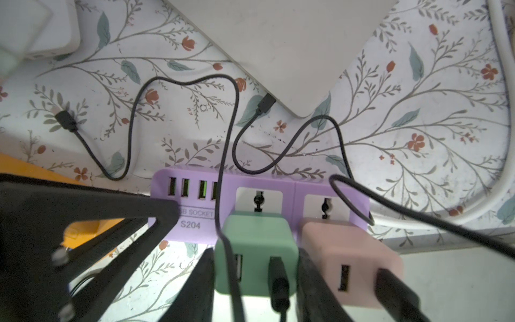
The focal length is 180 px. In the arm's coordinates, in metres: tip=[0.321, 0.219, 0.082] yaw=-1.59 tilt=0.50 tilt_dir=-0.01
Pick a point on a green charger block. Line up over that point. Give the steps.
Green charger block: pixel (260, 236)
Going straight down, the gripper lands at: (256, 260)
Offset right in the image ≈ 0.002 m
Offset up in the image ≈ 0.015 m
Image right, in the arm's axes = (cos(yaw), sin(yaw)) = (cos(-1.59), sin(-1.59)) = (-0.019, -1.000)
Image up, in the arm's axes = (-sin(yaw), cos(yaw)) = (1.000, -0.019)
Move = offset right * image right + offset up * image up = 0.002 * (-0.019, -1.000) + 0.015 * (1.000, -0.019) = (0.015, -0.002) m
Target = tip + move = (0.321, 0.219) + (0.015, -0.002) = (0.336, 0.217) m
Length of the move = sqrt(0.015^2 + (-0.002)^2) = 0.015 m
Already lined up (within 0.02 m)? 0.015 < 0.02, so yes
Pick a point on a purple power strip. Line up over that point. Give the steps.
Purple power strip: pixel (194, 229)
Going straight down, the gripper lands at: (256, 260)
Offset right in the image ≈ -0.045 m
Offset up in the image ≈ 0.003 m
Image right, in the arm's axes = (cos(yaw), sin(yaw)) = (cos(-1.59), sin(-1.59)) = (-0.019, -1.000)
Image up, in the arm's axes = (-sin(yaw), cos(yaw)) = (1.000, -0.019)
Move = offset right * image right + offset up * image up = -0.045 * (-0.019, -1.000) + 0.003 * (1.000, -0.019) = (0.004, 0.045) m
Target = tip + move = (0.321, 0.219) + (0.004, 0.045) = (0.325, 0.264) m
Length of the move = sqrt(0.004^2 + 0.045^2) = 0.045 m
Already lined up (within 0.02 m)? 0.045 >= 0.02, so no
